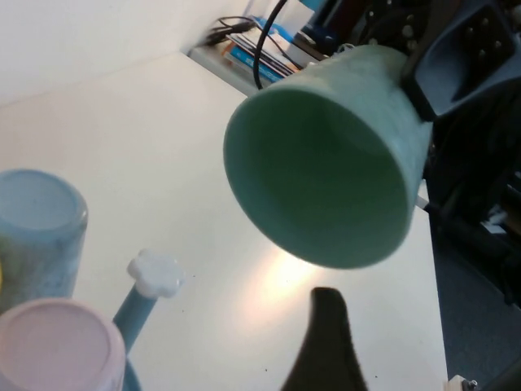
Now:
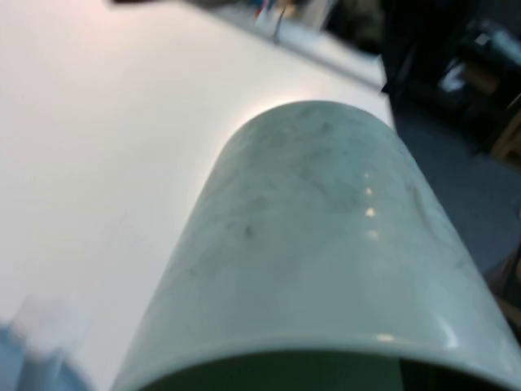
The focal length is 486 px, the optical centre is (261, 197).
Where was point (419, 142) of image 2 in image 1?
[457, 280]
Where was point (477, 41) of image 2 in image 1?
out of view
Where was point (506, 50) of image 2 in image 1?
out of view
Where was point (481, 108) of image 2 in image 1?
out of view
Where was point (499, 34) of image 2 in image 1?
out of view
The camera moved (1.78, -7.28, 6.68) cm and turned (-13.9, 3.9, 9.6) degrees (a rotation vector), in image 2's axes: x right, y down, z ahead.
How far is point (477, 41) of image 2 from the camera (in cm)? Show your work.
Match in image 1: out of view, so can't triangulate
Estimated depth ≈ 252.7 cm
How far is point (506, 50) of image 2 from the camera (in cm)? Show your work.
Match in image 1: out of view, so can't triangulate
Estimated depth ≈ 250.9 cm
